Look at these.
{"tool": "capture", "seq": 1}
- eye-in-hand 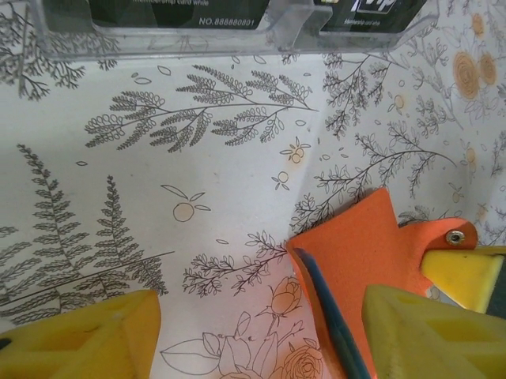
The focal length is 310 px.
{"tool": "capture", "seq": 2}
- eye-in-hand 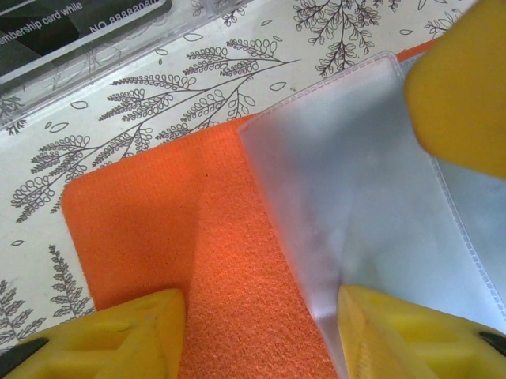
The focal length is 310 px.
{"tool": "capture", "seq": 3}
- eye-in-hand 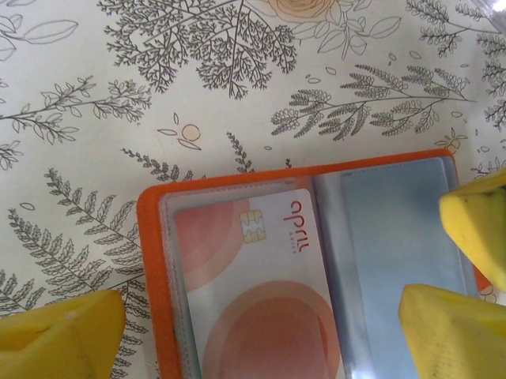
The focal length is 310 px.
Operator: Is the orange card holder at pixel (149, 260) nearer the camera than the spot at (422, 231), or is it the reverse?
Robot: The orange card holder at pixel (149, 260)
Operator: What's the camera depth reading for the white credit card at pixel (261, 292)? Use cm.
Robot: 11.1 centimeters
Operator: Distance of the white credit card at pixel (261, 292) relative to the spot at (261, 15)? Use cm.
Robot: 12.1 centimeters
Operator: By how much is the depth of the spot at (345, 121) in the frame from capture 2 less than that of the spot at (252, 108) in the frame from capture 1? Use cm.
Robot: 5.1 centimeters
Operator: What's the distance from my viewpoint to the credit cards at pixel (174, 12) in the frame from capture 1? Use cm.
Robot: 11.7 centimeters
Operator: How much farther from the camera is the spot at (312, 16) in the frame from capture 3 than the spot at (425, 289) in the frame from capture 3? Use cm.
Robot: 6.1 centimeters
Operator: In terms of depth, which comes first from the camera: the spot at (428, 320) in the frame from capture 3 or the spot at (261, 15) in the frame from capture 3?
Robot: The spot at (428, 320) in the frame from capture 3
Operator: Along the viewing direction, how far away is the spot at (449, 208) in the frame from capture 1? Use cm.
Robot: 22.5 centimeters
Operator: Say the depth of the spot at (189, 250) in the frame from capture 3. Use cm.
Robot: 10.4 centimeters
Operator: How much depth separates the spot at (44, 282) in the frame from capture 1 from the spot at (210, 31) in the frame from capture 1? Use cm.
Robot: 3.2 centimeters
